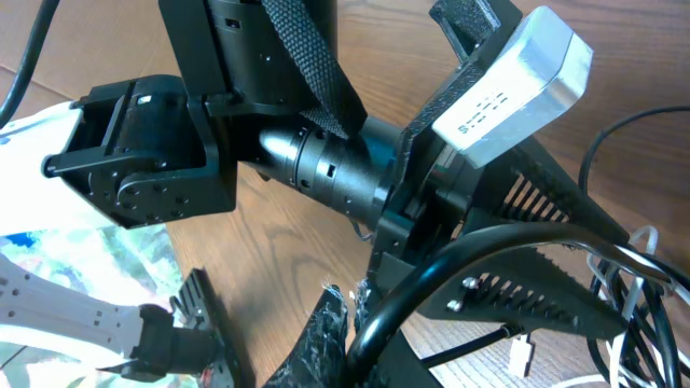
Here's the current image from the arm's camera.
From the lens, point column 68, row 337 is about 36.5 cm away.
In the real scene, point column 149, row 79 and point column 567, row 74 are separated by 20.3 cm, point to point.
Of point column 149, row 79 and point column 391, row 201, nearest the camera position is point column 391, row 201.
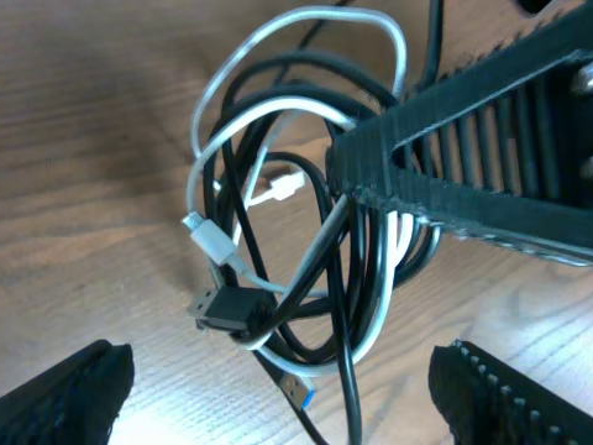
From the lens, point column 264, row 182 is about 29.7 cm away.
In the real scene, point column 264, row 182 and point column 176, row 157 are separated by 6.6 cm, point to point.
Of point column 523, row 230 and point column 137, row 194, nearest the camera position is point column 523, row 230.
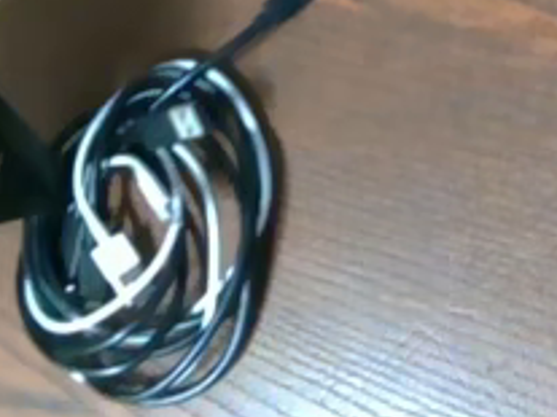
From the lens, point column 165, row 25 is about 35.8 cm away.
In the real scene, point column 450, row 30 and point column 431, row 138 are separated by 3.9 cm, point to point.
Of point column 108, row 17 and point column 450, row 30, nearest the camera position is point column 450, row 30.
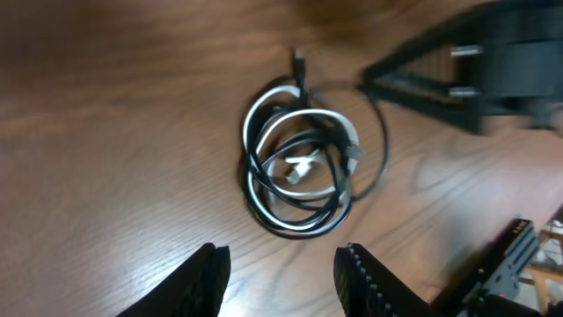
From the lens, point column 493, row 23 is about 13.3 cm away.
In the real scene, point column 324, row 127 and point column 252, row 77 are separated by 9.0 cm, point to point.
